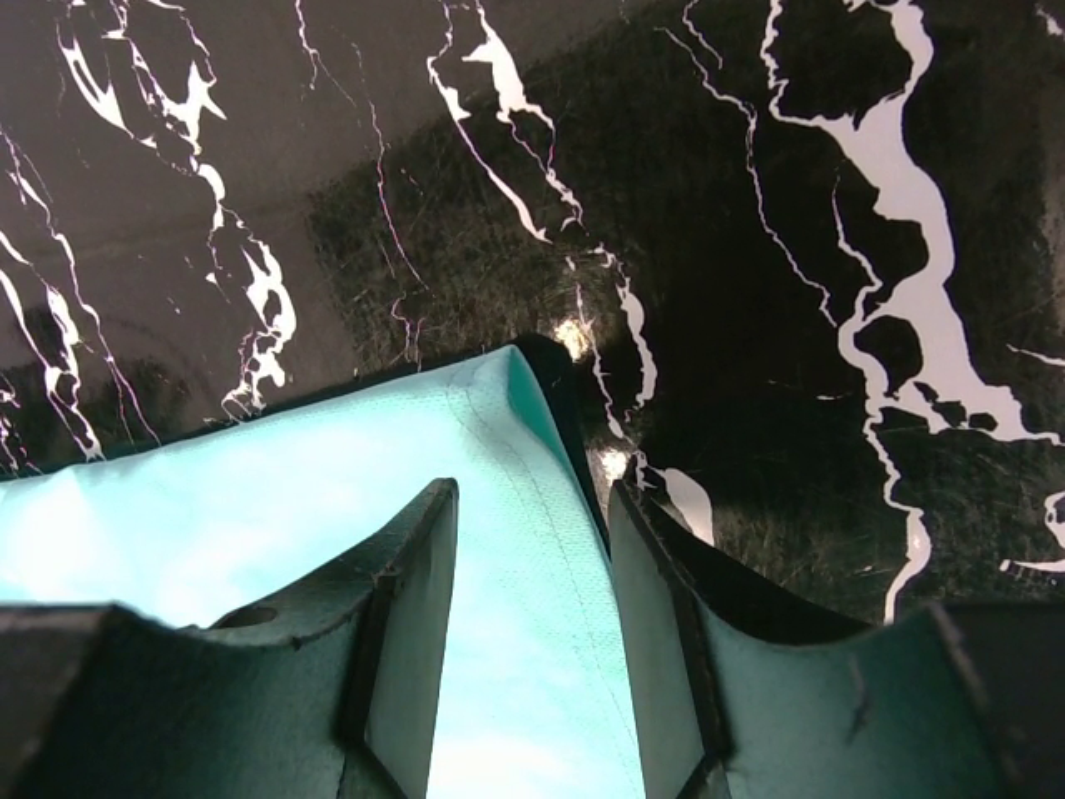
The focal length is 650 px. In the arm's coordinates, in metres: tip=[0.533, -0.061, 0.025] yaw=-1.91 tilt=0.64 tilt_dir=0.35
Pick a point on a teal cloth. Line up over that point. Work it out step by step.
Teal cloth: at (183, 531)
Going straight down, the gripper lands at: (543, 478)
Offset right in the image ≈ -0.142 m
Offset up in the image ≈ -0.052 m
Image right, in the arm's axes = (cos(yaw), sin(yaw)) = (cos(-1.91), sin(-1.91)) = (-0.333, -0.943)
Image up, in the arm's axes = (-sin(yaw), cos(yaw)) = (0.943, -0.333)
Move = offset right × image right + offset up × image up = -0.142 × (-0.333, -0.943) + (-0.052) × (0.943, -0.333) = (-0.002, 0.151) m
New position = tip + move = (0.533, -0.061) + (-0.002, 0.151) = (0.531, 0.090) m
Distance to move = √((-0.002)² + 0.151²) = 0.151 m
Already lined up (within 0.02 m)? 0.151 ≥ 0.02, so no
